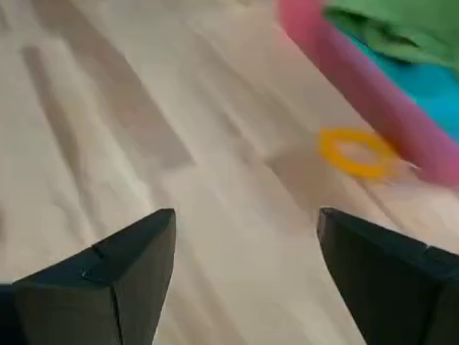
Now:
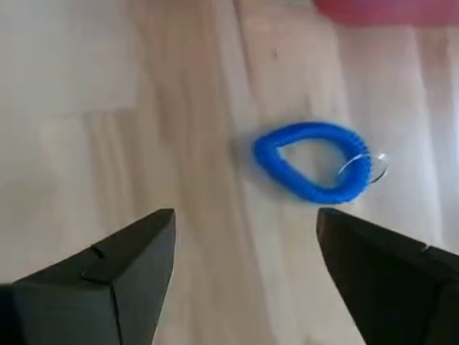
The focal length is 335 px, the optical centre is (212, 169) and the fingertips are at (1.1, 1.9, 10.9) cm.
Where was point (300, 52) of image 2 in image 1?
[435, 216]
